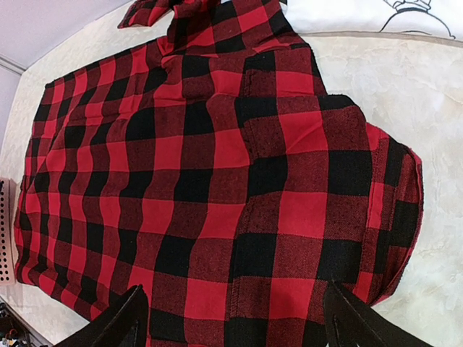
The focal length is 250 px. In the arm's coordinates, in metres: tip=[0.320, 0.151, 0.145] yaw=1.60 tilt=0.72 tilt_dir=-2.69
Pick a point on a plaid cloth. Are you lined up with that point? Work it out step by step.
Plaid cloth: at (198, 173)
Where the gripper would land, going straight down: (281, 259)
Offset right in the image ≈ -0.086 m
Offset up in the image ≈ 0.087 m
Image right, in the arm's axes = (cos(yaw), sin(yaw)) = (cos(1.60), sin(1.60)) = (-0.029, 1.000)
Image up, in the arm's axes = (-sin(yaw), cos(yaw)) = (-1.000, -0.029)
Move = offset right · image right + offset up · image up = -0.086 · (-0.029, 1.000) + 0.087 · (-1.000, -0.029) = (-0.085, -0.089) m
Goal = tip + move = (0.320, 0.151) + (-0.085, -0.089) = (0.235, 0.062) m
Length of the move = √((-0.085)² + (-0.089)²) = 0.123 m
Lined up (within 0.02 m)? 0.123 ≥ 0.02, so no
